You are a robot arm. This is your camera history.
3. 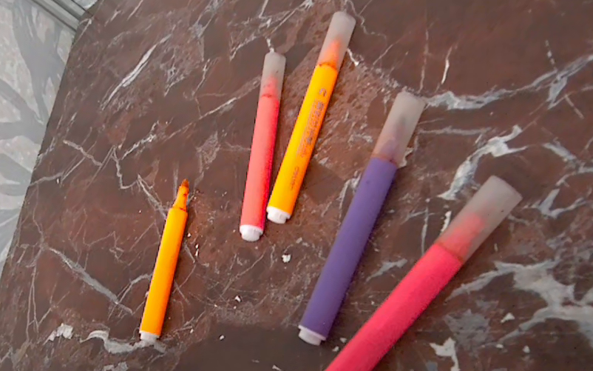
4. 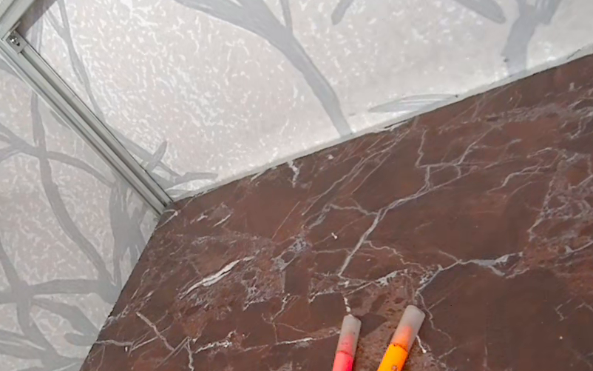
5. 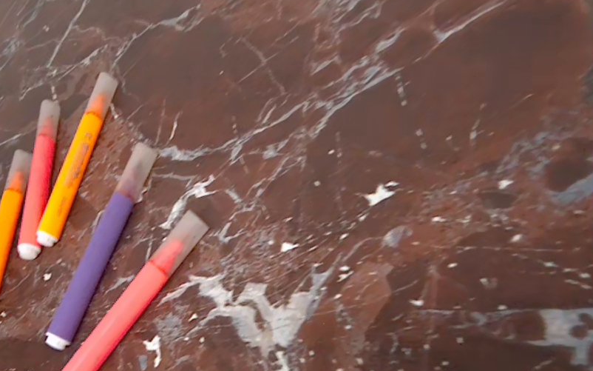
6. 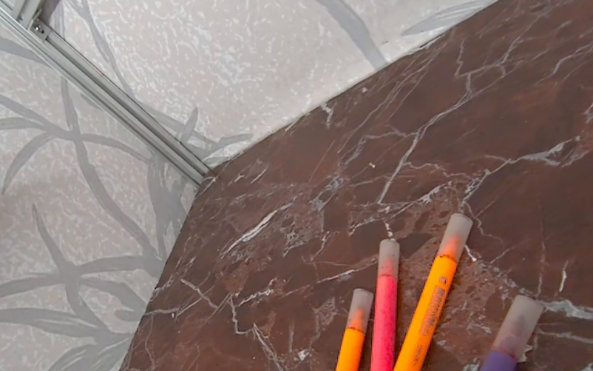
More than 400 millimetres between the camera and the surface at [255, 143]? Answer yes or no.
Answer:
Yes.
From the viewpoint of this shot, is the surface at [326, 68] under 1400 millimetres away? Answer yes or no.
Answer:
Yes.
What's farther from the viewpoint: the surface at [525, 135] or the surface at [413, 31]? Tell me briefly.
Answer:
The surface at [413, 31], by depth.
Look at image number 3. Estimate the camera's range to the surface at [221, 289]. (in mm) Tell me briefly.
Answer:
Around 331 millimetres.
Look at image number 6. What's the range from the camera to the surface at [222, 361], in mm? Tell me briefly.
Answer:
The depth is 517 millimetres.
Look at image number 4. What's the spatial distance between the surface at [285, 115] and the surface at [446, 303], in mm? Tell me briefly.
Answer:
383 millimetres or so.
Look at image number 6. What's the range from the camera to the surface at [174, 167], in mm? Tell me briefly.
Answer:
It's about 921 millimetres away.
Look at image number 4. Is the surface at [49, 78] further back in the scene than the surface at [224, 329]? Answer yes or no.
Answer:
Yes.
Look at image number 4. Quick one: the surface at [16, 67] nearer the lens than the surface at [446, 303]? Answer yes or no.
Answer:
No.
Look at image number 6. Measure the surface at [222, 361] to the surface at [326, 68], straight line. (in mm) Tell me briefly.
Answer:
403 millimetres
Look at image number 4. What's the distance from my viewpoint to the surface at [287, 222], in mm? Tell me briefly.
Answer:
Around 636 millimetres.
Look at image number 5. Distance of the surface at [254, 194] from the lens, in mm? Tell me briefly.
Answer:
Approximately 286 millimetres.
